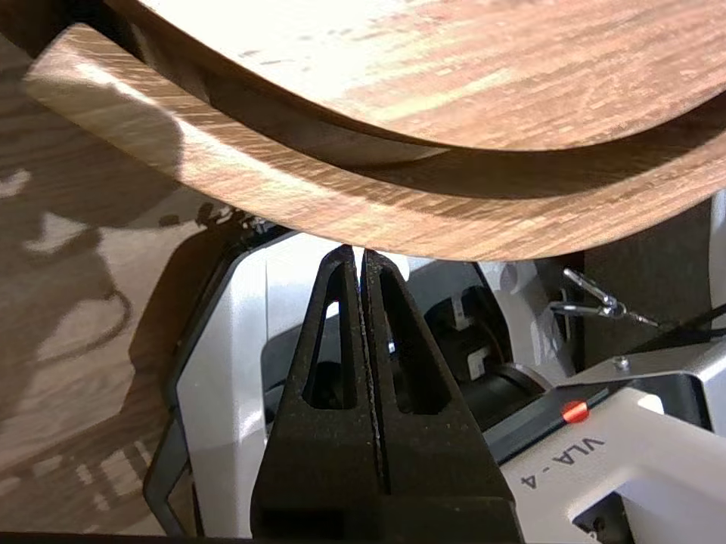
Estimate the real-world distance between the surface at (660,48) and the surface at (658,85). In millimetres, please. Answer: 10 millimetres
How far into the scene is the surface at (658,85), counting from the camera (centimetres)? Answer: 14.6 centimetres
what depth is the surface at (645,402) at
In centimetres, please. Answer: 38.2 centimetres
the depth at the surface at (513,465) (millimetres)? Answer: 361 millimetres
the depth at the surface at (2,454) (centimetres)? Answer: 69.7 centimetres
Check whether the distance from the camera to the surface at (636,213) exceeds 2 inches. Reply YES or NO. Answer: YES
